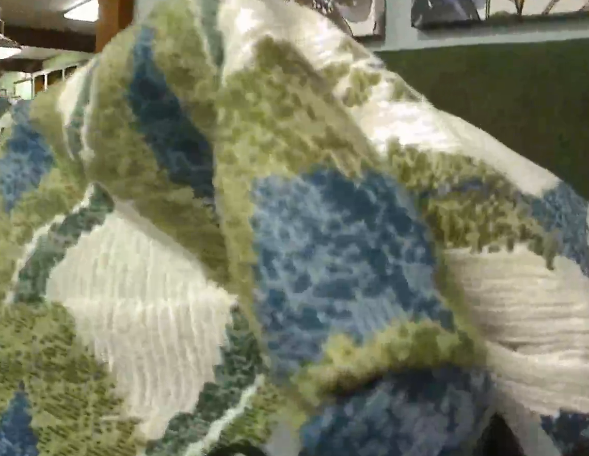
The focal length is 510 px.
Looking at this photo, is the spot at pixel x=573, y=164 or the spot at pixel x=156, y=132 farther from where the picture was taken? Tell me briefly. It's the spot at pixel x=573, y=164.
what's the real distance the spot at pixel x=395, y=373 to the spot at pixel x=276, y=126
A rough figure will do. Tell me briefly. Estimated: 2 in.
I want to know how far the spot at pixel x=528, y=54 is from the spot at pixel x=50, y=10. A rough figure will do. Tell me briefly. 244 in
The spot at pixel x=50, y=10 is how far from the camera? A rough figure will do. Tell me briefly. 220 in.
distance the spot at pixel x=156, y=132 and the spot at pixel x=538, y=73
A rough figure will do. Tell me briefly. About 22 in, straight-line.
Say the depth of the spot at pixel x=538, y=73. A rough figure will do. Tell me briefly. 21 in.
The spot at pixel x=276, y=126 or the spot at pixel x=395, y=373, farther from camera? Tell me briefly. The spot at pixel x=276, y=126 is the farther one.
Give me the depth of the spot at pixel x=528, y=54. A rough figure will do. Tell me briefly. It's roughly 22 in from the lens.
